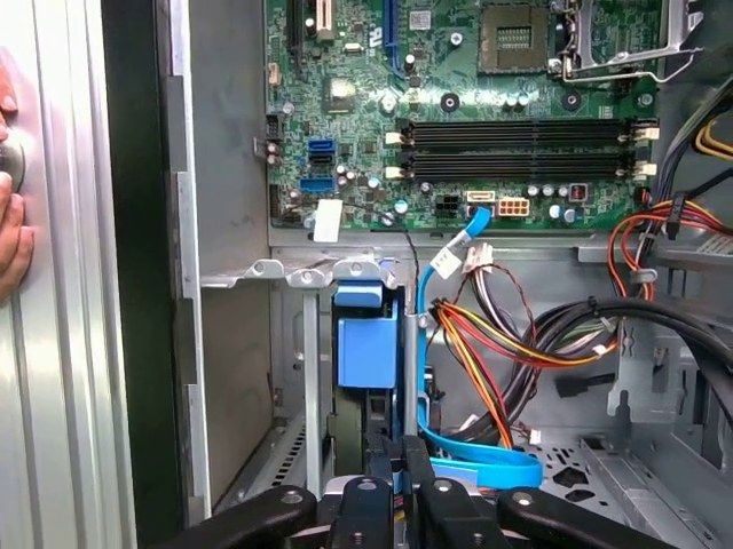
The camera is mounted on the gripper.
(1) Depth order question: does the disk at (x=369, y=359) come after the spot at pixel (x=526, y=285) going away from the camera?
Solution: No
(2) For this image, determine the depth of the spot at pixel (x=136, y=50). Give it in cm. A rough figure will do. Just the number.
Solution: 15
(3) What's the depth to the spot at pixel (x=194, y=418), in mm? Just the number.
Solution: 168
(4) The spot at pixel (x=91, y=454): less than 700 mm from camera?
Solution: Yes
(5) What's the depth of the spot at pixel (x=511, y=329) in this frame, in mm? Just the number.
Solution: 281
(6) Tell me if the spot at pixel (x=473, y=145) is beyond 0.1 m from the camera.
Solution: Yes
